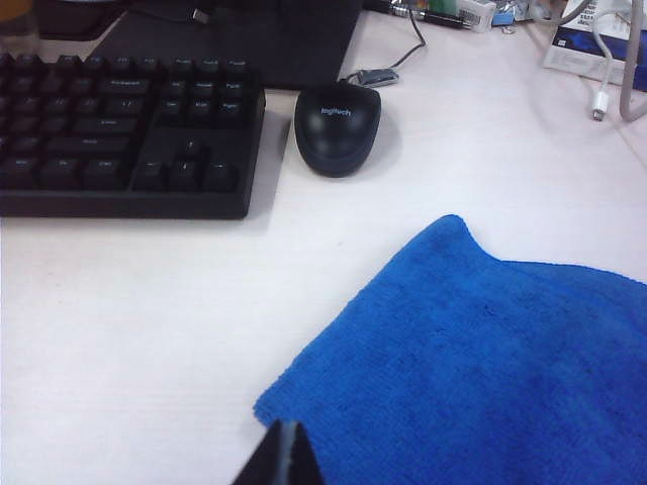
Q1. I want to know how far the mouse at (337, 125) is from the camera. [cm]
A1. 30.9cm.

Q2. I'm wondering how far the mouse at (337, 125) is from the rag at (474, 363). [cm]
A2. 18.1cm.

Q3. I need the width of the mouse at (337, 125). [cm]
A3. 5.9cm.

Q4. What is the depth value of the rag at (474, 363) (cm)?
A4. 19.9cm.

